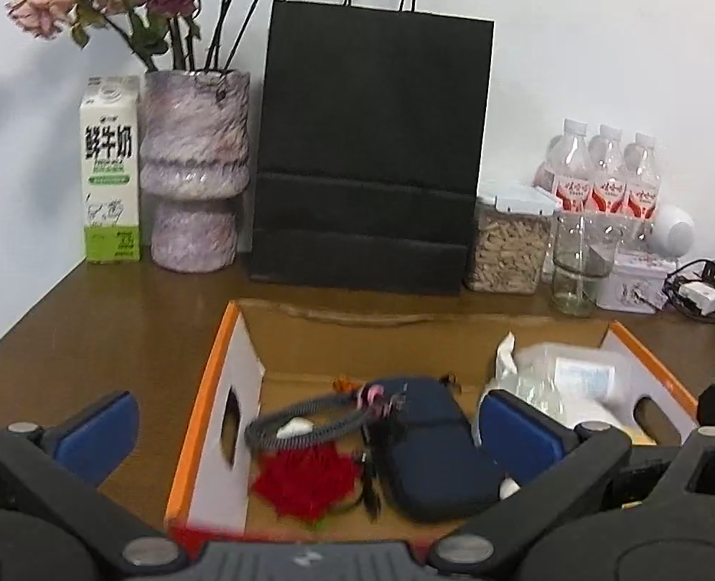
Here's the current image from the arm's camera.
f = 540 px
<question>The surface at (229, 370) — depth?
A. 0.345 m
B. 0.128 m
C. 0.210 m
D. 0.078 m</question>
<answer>A</answer>
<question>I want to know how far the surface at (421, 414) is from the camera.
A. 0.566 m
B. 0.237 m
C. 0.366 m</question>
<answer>C</answer>
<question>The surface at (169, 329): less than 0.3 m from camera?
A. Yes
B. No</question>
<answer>B</answer>
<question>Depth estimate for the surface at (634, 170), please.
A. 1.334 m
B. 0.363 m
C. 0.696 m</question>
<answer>C</answer>
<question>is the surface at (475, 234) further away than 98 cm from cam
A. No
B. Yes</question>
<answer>A</answer>
